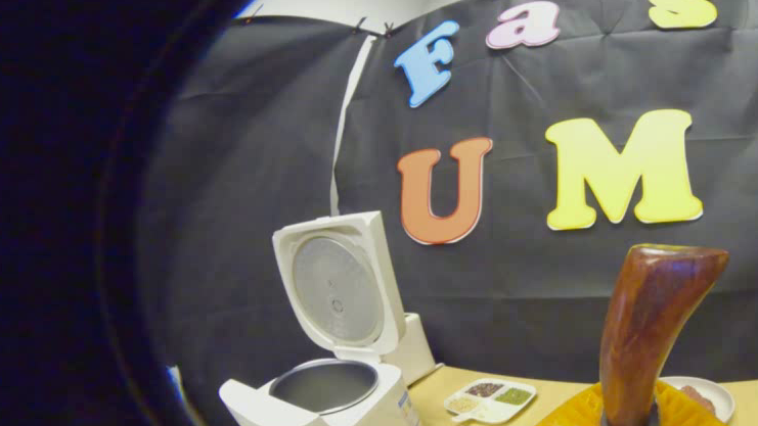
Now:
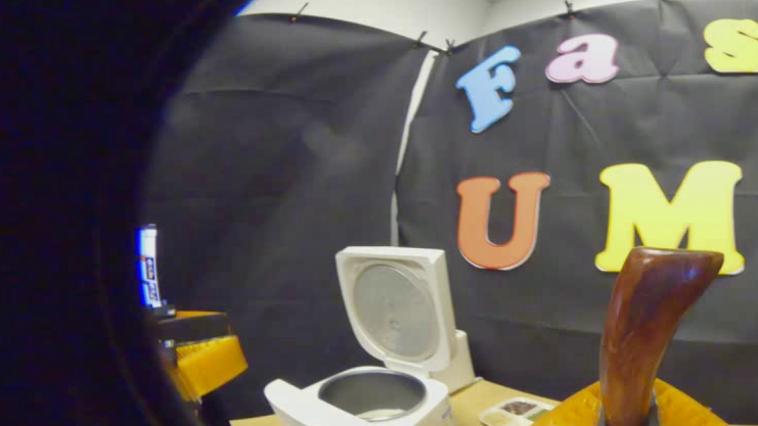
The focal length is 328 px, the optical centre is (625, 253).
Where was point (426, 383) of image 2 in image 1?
[377, 369]
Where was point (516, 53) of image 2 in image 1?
[454, 27]
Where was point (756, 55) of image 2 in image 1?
[700, 12]
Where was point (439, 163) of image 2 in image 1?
[378, 143]
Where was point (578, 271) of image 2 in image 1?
[529, 233]
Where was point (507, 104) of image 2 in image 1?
[446, 76]
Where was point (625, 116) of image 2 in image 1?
[568, 74]
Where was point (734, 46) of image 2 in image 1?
[679, 4]
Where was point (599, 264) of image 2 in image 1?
[551, 223]
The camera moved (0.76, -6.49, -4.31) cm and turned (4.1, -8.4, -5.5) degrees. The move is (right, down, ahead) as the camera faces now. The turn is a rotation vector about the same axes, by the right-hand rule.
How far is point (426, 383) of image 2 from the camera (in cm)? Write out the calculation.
Same point in image 1: (377, 369)
Lens distortion: too large to triangulate
Depth by eye ~ 43.3 cm
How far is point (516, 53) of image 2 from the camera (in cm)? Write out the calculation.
Same point in image 1: (454, 27)
Lens distortion: too large to triangulate
Depth by eye ~ 87.8 cm
